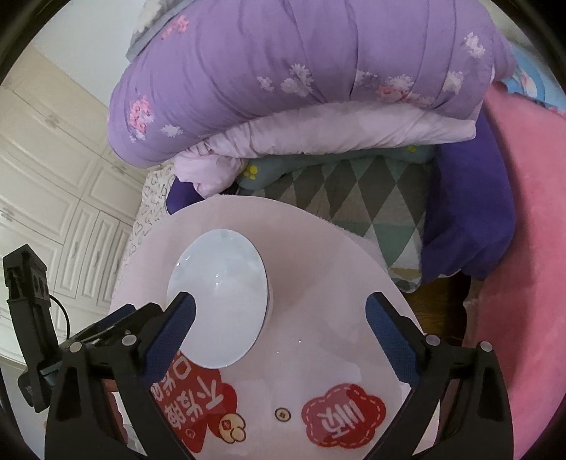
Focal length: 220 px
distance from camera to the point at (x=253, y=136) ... 48.8 cm
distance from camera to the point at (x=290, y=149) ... 49.0 cm
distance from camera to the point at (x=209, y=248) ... 19.4 cm
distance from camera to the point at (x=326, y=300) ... 18.2 cm
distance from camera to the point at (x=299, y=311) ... 18.9 cm
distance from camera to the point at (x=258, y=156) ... 54.9 cm
